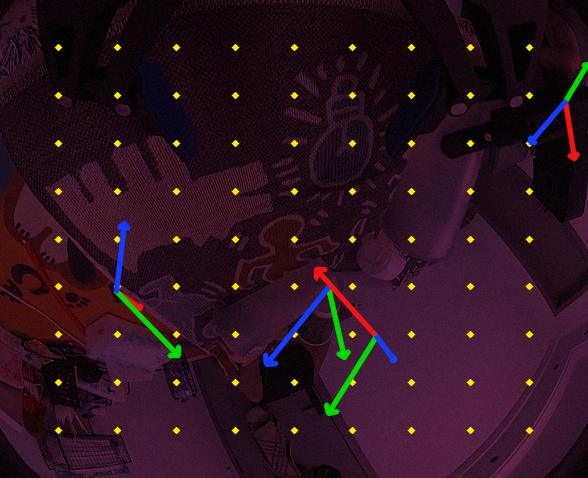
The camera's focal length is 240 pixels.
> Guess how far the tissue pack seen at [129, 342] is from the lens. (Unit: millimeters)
I'd estimate 268 millimetres.
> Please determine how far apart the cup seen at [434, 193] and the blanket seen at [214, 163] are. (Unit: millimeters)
Just about 182 millimetres.
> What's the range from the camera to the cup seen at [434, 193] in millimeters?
Roughly 165 millimetres from the viewpoint.
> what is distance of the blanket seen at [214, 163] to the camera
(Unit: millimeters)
The camera is 181 millimetres from the blanket seen at [214, 163].
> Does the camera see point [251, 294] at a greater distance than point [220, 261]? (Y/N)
Y
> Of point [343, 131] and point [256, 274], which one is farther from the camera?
The farther one is point [256, 274].
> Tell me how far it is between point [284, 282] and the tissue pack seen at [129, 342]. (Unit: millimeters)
I get 265 millimetres.
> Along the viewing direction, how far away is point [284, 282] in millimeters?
Roughly 358 millimetres from the viewpoint.
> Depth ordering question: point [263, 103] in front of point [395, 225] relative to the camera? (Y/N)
Y
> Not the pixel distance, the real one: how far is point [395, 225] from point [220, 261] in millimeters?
Around 201 millimetres.
